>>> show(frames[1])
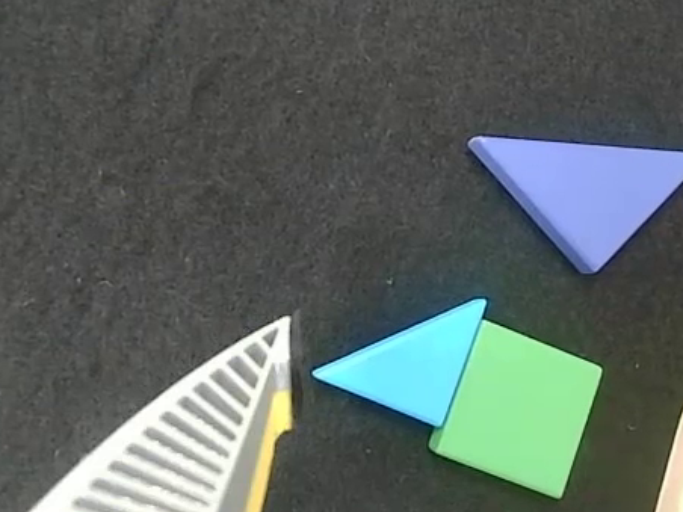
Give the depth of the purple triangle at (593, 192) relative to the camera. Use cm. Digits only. 17.9
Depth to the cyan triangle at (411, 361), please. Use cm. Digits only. 16.7
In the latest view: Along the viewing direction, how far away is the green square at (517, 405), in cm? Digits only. 17.1
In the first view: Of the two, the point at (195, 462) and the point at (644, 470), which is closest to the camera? point at (195, 462)
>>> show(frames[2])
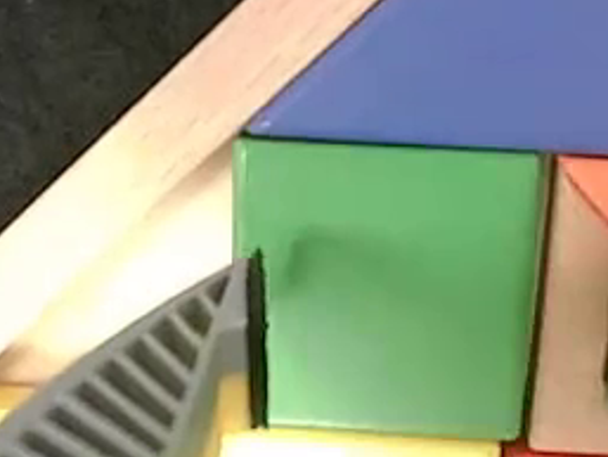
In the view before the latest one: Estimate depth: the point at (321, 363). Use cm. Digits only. 17.2
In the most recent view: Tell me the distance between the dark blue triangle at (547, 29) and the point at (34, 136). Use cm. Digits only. 6.1
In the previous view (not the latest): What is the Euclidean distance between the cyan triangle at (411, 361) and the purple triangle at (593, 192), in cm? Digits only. 6.5
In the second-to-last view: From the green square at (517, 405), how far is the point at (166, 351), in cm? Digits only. 8.6
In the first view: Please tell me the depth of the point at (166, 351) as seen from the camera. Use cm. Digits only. 16.6
